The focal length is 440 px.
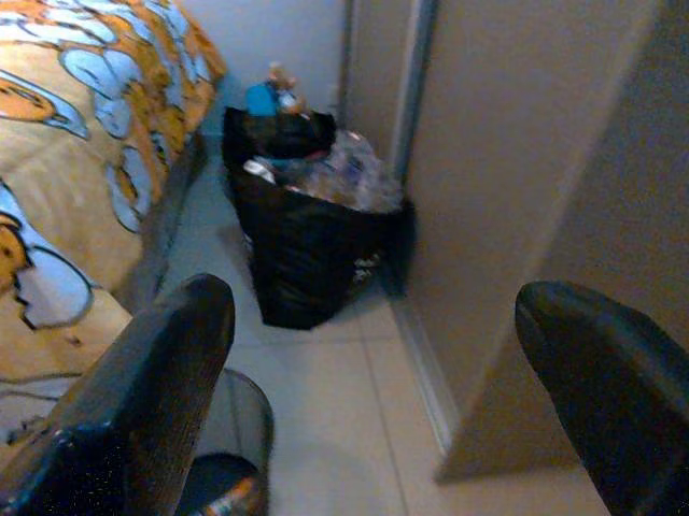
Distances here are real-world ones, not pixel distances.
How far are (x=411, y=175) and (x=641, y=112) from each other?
0.717m

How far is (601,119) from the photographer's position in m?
0.416

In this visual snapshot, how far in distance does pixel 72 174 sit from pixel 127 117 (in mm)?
288

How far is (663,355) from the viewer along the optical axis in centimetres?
6.7

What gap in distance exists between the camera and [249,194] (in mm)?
1104

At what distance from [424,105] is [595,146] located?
63.1 centimetres

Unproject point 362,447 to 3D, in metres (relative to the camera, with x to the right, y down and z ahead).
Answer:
(0.047, 0.397, 0.889)

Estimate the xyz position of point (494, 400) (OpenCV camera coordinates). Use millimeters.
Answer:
(247, 236, 694)

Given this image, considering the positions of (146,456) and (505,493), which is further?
(505,493)

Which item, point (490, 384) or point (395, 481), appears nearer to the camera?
point (490, 384)

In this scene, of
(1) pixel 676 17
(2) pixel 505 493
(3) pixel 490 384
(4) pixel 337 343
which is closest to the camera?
(1) pixel 676 17

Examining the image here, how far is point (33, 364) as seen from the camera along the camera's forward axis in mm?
559

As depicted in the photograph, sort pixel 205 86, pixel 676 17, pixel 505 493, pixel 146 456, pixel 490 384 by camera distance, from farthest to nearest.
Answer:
1. pixel 205 86
2. pixel 505 493
3. pixel 490 384
4. pixel 676 17
5. pixel 146 456

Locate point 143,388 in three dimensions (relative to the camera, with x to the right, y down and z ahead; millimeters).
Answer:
(-27, 19, 61)

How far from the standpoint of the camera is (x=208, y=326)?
0.086m

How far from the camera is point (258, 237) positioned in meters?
1.104

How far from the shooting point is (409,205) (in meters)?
1.139

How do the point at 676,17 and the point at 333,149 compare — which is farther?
the point at 333,149

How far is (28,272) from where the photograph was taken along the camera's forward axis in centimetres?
51.4

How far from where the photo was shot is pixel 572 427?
0.084 m

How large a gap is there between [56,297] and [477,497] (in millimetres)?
794

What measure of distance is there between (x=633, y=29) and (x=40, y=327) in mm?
709

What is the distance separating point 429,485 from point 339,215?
1.922 feet
